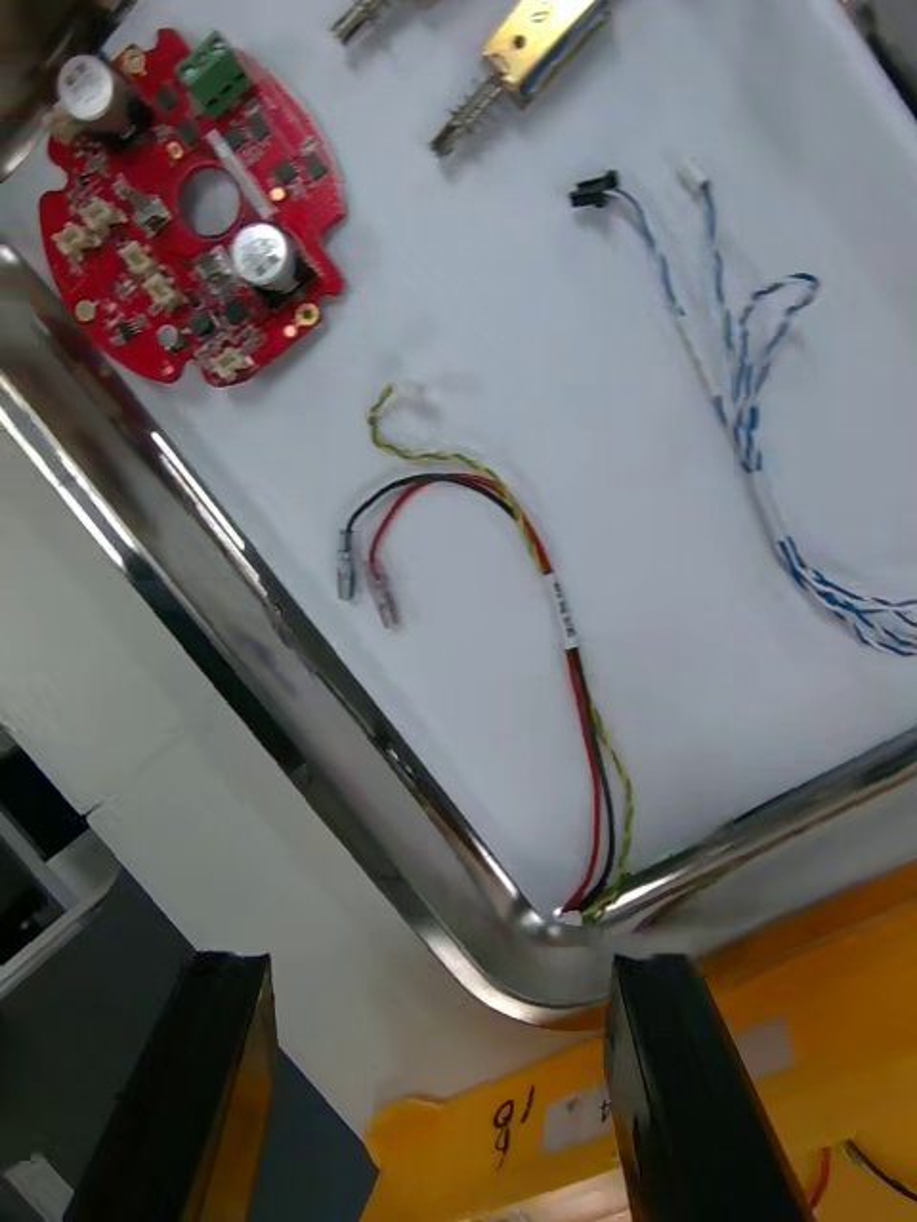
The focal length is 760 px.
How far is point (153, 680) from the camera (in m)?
0.277
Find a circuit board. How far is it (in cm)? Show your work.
Location: (119, 239)
Opposite edges: (70, 307), (310, 118)
Span in the image = √((310 - 70)² + (307 - 118)²) = 305 px
Actual span ≈ 8.9 cm
Depth = focal length · actual span / span in the image = 760 · 8.9 / 305 = 22.2 cm
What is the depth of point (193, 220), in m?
0.217
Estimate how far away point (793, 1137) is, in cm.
19.1
